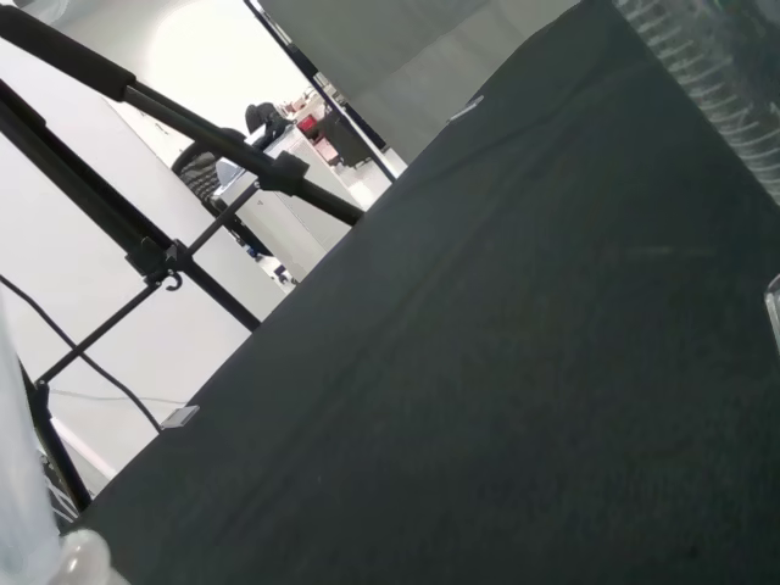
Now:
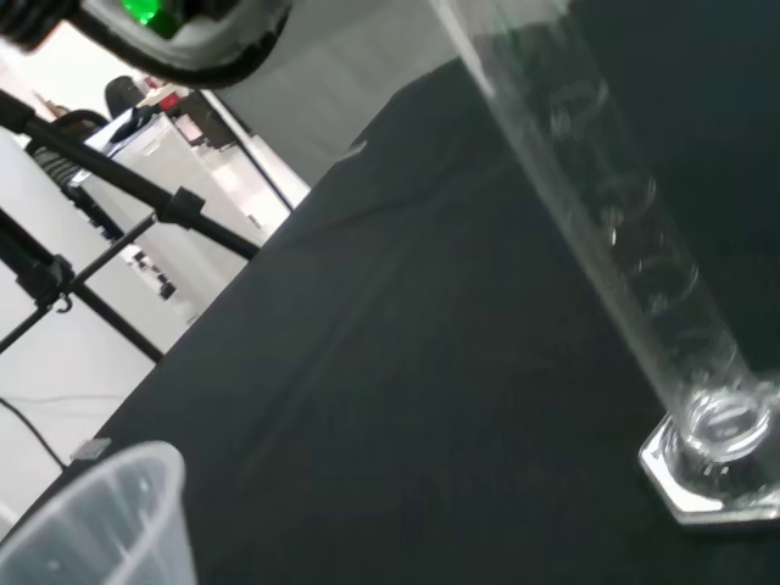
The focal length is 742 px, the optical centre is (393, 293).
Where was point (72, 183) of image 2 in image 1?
[213, 197]
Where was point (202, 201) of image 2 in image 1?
[306, 165]
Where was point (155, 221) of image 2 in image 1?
[258, 188]
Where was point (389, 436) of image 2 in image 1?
[492, 369]
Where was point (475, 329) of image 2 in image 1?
[610, 234]
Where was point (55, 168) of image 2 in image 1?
[198, 186]
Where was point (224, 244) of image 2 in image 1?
[330, 210]
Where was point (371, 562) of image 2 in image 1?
[459, 522]
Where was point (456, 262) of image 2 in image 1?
[584, 172]
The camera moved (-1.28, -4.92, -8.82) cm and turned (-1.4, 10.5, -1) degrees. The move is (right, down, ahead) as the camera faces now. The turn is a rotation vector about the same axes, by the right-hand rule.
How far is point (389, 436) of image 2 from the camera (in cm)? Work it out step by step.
In image 1: (492, 369)
Lens distortion: small
Without the rotation = (492, 369) rotated by (1.4, -10.5, 1) degrees = (354, 351)
Disparity in y = 351 − 436 = -85 px
Pixels from centre = 351 − 293 = 58 px
Depth = (focal length × move down − pixels from centre × move ahead) / disparity = (742 × (-4.92) − 58 × (-8.82)) / (-85) = (-3650.64 − (-511.56)) / (-85) = -3139.08 / (-85) = 36.9 cm
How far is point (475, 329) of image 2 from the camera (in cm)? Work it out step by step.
In image 1: (610, 234)
Lens distortion: small
Without the rotation = (610, 234) rotated by (1.4, -10.5, 1) degrees = (470, 221)
Disparity in y = 221 − 329 = -108 px
Pixels from centre = 221 − 293 = -72 px
Depth = (focal length × move down − pixels from centre × move ahead) / disparity = (742 × (-4.92) − (-72) × (-8.82)) / (-108) = (-3650.64 − 635.04) / (-108) = -4285.68 / (-108) = 39.7 cm
